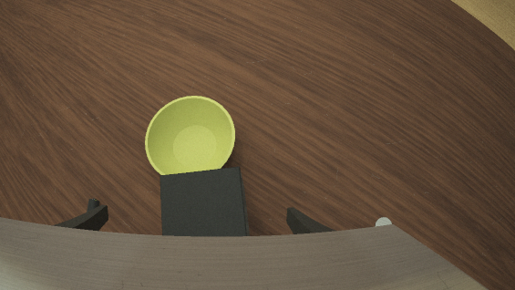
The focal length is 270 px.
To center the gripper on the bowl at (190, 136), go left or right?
left
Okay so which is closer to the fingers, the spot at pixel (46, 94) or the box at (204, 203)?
box at (204, 203)
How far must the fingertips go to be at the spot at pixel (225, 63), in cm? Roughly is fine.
26
